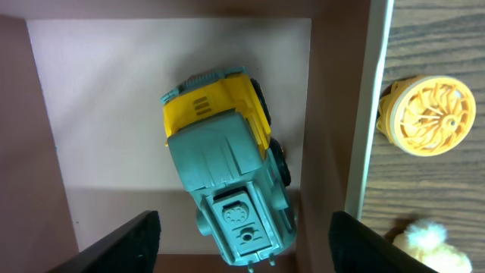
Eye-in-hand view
[request] I need to point straight at the yellow disc toy. How much left/right, how much up/down? No need to be exact. Reply in plain English.
[reply] Move the gripper 12 centimeters right and 2 centimeters up.
[request] Distance from the jaw tips to the yellow disc toy along the approach axis? No need to be exact. Reply in plain English.
[reply] Close to 8 centimeters.
